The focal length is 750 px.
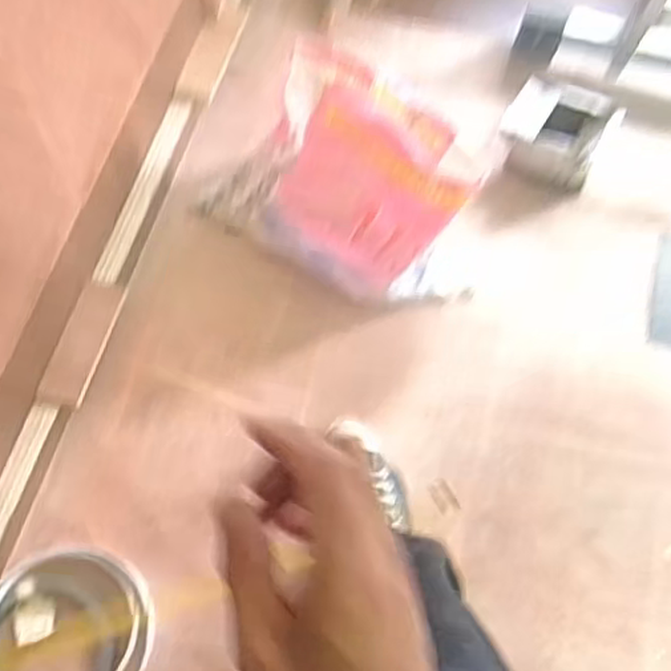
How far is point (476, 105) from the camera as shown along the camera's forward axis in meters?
1.282

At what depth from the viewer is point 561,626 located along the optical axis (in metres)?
0.931

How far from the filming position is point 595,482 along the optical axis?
3.279 ft

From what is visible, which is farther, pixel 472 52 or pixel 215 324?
pixel 472 52

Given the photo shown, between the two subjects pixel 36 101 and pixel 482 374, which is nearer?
pixel 36 101

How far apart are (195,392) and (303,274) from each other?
237 mm

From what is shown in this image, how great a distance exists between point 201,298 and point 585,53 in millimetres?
834

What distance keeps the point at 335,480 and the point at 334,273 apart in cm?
76.5

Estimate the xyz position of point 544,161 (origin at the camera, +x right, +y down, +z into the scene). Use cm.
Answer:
(32.6, -27.1, 117.1)

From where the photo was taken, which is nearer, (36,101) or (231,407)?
(36,101)

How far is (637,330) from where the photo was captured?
3.573 feet

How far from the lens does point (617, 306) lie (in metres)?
1.100

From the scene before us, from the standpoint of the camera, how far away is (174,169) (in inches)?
46.54

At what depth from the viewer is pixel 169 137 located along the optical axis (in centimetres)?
118.0

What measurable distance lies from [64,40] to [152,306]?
0.370m

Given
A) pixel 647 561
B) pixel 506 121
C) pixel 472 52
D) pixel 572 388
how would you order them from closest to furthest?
pixel 647 561, pixel 572 388, pixel 506 121, pixel 472 52

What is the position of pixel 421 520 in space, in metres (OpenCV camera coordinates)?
(0.112, 0.241, 0.968)

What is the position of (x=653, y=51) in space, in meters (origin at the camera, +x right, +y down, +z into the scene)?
(0.560, -0.501, 1.327)

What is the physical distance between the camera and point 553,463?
3.326 feet

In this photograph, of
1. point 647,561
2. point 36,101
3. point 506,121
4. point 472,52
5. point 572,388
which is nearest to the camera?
point 36,101

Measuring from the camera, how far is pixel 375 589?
0.312 m

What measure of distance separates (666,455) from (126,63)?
2.975ft

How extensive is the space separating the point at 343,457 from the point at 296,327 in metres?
0.770
